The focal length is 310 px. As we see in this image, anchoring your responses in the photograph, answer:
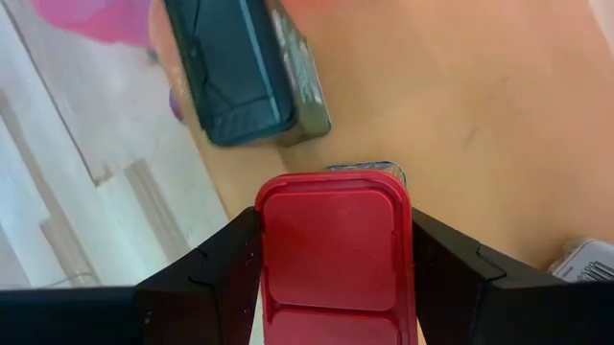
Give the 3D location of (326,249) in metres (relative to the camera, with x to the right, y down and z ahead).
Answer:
(0.006, 0.023, 0.092)

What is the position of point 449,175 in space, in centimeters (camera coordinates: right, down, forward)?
(7.6, 0.3, 16.4)

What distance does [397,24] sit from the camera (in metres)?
0.164

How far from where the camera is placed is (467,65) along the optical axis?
0.520 feet

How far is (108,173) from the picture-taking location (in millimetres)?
205

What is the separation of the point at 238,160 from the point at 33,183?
157 millimetres

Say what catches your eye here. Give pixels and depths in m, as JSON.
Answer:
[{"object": "dark rectangular box", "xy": [230, 66], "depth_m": 0.093}]

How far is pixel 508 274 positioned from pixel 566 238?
0.418ft

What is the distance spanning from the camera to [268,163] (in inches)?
7.20

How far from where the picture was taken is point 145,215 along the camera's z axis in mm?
202

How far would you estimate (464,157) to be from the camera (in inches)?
6.36

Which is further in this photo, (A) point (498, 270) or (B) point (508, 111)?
(B) point (508, 111)

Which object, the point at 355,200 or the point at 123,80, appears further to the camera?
the point at 123,80

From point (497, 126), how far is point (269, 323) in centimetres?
14.3

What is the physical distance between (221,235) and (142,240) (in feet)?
0.496

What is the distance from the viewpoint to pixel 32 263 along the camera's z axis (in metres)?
0.224

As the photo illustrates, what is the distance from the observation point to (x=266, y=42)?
92 millimetres

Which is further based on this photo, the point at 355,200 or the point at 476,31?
the point at 476,31
